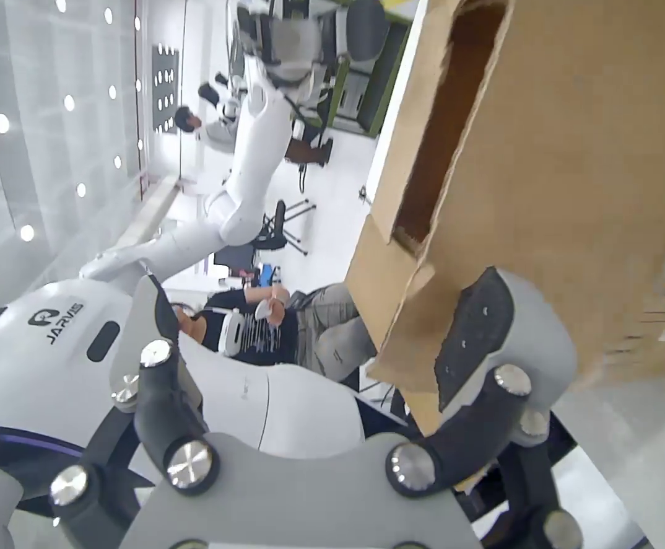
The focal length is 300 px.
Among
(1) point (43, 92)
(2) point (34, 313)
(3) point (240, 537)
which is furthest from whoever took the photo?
(1) point (43, 92)

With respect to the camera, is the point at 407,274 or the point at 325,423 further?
the point at 325,423

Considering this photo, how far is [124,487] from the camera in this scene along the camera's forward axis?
66 mm

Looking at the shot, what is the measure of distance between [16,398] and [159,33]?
24.015 feet

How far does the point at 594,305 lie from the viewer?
16.2 cm

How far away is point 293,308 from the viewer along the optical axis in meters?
1.292

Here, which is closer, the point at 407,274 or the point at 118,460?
the point at 118,460

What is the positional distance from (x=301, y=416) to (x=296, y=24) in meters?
0.543

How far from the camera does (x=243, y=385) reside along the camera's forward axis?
48.9 cm

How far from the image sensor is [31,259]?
149.51 inches

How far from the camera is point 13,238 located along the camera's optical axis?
11.510 ft

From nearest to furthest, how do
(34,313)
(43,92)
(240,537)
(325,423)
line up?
1. (240,537)
2. (34,313)
3. (325,423)
4. (43,92)

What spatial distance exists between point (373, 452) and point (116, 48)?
23.746 ft

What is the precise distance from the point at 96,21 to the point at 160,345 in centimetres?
695.1

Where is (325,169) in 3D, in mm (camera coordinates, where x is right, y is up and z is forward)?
(-99, 1184, 3318)

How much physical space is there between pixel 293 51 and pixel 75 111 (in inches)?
238.05

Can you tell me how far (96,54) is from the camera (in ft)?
14.025

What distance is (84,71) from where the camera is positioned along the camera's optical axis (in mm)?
4129

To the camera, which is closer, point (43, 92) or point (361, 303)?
point (361, 303)

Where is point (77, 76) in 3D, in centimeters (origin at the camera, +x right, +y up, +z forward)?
(-402.6, 311.1, 403.0)

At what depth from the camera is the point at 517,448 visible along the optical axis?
7.6 cm

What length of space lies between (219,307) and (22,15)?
5.287 metres

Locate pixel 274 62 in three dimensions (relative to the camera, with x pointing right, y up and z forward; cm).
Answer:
(-6.3, 22.7, 29.8)
